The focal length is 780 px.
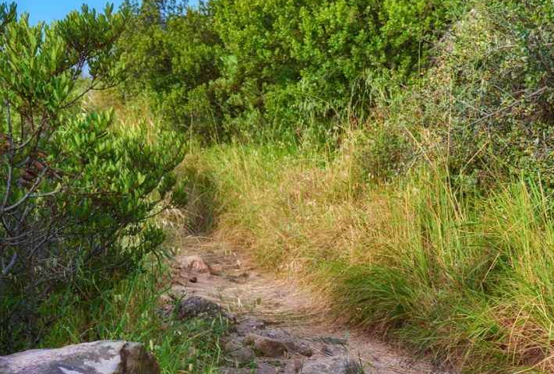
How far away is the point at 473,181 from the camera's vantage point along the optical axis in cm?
615

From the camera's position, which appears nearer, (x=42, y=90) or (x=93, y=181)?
(x=42, y=90)

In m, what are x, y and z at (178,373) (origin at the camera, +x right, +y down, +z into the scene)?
(-0.55, 1.04, 4.37)

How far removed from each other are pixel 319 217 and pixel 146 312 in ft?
9.32

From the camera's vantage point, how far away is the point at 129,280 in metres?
5.39

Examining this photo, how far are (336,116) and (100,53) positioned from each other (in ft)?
17.0

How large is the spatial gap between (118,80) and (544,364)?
3.18 metres

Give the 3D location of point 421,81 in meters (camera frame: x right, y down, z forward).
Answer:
(1.40, -1.02, 7.54)

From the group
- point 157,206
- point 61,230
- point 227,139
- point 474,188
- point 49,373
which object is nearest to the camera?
point 49,373

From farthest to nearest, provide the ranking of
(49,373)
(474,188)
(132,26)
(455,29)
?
(132,26) > (455,29) > (474,188) > (49,373)

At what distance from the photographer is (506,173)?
6245 millimetres

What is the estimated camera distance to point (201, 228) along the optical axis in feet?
31.8

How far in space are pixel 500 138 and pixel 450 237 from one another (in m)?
0.89

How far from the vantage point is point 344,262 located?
6.41 metres

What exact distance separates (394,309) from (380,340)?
256mm

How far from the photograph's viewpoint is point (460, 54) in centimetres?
661

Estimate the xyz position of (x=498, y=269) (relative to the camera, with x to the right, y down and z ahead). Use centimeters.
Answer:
(158, 59, 549)

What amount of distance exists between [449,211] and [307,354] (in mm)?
1709

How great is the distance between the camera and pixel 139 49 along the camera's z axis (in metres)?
12.4

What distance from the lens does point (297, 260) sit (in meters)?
7.38

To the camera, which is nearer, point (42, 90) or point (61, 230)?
point (42, 90)

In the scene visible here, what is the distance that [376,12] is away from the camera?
937 cm

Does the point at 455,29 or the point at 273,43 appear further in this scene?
the point at 273,43
